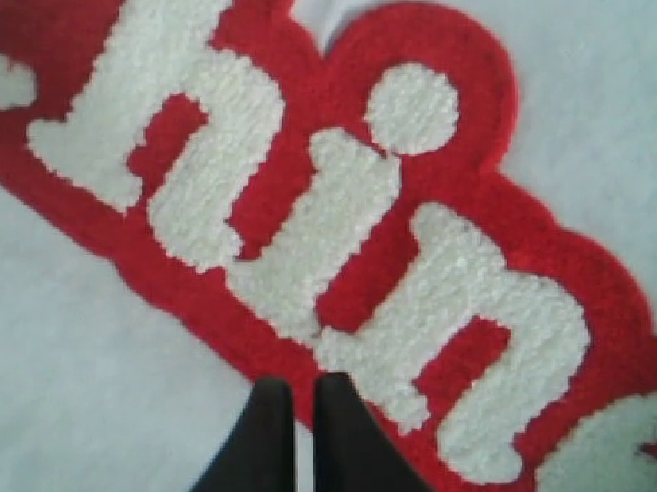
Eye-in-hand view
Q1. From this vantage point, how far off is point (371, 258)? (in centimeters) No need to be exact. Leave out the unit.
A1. 13

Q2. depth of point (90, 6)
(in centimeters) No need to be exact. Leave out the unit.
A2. 13

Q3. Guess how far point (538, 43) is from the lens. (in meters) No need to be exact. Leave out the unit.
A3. 0.12

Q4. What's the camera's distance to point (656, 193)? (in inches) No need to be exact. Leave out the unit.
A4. 5

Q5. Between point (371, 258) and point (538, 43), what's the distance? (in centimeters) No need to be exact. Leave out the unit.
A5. 5

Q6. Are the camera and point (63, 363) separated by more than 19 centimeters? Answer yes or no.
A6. No

